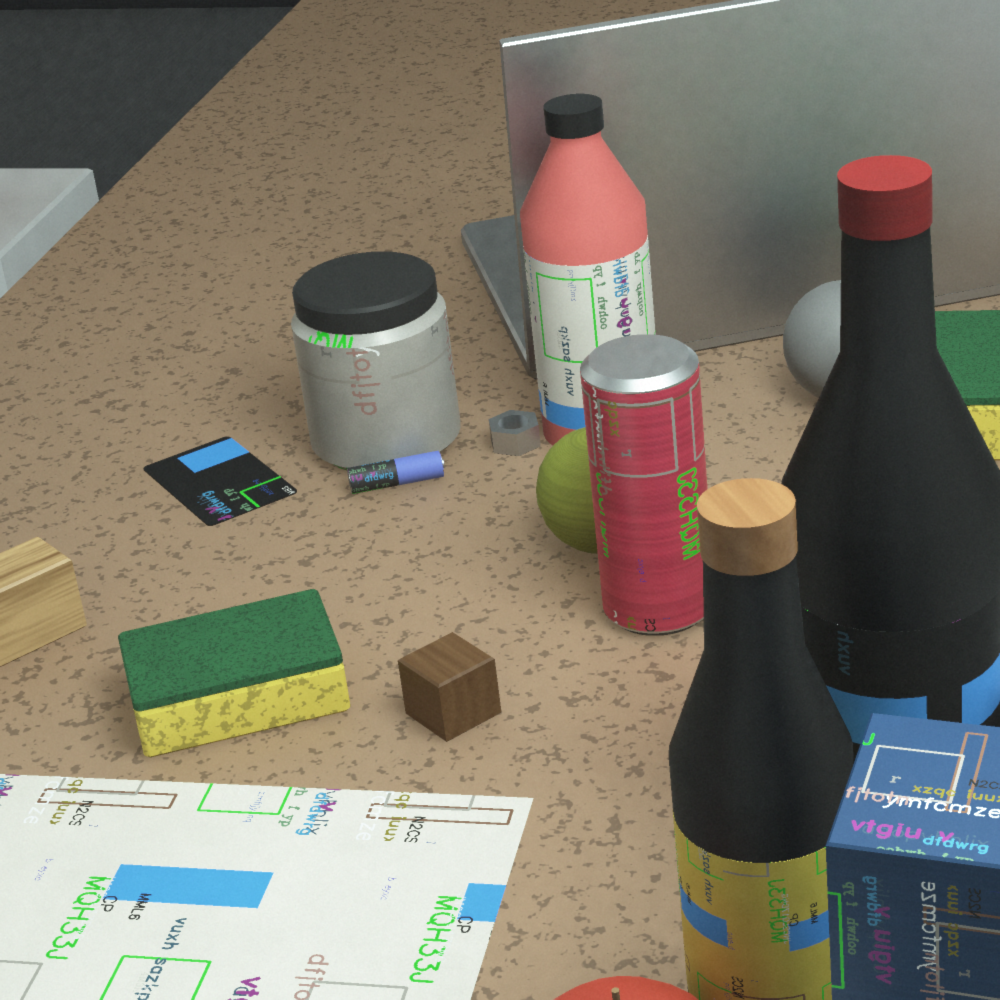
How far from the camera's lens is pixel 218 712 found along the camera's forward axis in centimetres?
100.1

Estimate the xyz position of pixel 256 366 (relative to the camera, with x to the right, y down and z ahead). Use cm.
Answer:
(-14.6, -8.0, 134.4)

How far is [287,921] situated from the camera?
35.29 inches

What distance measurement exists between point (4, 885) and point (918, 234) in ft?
1.55

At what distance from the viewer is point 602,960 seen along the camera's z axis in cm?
85.7

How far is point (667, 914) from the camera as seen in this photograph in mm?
876

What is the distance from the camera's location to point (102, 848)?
37.41 inches

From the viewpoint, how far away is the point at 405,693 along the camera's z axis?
100.4cm

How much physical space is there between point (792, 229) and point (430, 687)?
415mm

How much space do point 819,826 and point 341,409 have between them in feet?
1.74

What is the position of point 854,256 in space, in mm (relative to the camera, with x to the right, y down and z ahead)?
(114, -79, 725)

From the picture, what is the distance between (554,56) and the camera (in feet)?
3.84

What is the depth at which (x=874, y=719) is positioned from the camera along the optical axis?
2.132 feet

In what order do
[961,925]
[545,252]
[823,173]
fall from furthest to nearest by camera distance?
[823,173]
[545,252]
[961,925]

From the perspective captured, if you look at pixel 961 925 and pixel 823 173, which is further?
pixel 823 173

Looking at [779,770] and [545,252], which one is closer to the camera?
[779,770]

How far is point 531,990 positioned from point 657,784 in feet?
0.43
